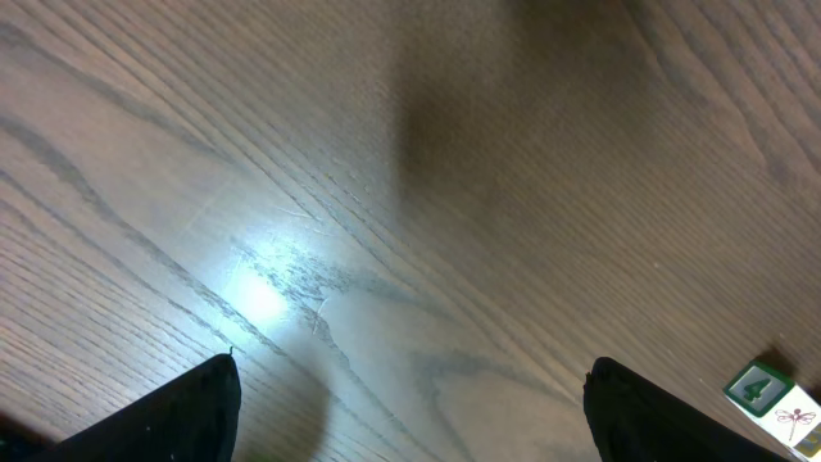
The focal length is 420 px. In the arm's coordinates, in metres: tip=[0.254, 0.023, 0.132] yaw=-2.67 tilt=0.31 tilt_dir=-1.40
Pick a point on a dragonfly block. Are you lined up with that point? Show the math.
Dragonfly block: pixel (774, 402)
Where the gripper would land: (388, 251)
Gap right in the picture ≈ 0.222 m
Gap up in the picture ≈ -0.085 m
Picture right, in the arm's axes = (cos(yaw), sin(yaw)) = (cos(-2.67), sin(-2.67)) = (-0.891, -0.454)
Picture up, in the arm's axes = (-sin(yaw), cos(yaw)) = (0.454, -0.891)
Move = gap right · picture right + gap up · picture up = 0.222 · (-0.891, -0.454) + (-0.085) · (0.454, -0.891) = (-0.236, -0.025) m
New position = tip + move = (0.254, 0.023) + (-0.236, -0.025) = (0.018, -0.002) m
Distance to move = √((-0.236)² + (-0.025)²) = 0.237 m
Lined up (within 0.02 m)? 0.237 ≥ 0.02, so no
